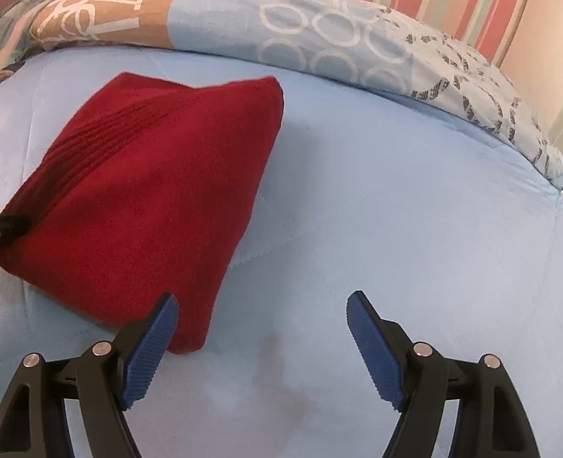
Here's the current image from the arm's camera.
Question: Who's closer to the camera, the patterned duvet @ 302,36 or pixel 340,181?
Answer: pixel 340,181

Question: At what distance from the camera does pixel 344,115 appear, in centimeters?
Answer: around 37 centimeters

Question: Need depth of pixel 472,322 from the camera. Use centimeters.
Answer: around 21 centimeters

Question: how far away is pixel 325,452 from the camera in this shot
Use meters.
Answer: around 0.14 meters

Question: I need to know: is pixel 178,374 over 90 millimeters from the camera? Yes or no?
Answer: yes

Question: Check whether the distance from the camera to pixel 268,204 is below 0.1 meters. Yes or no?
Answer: no

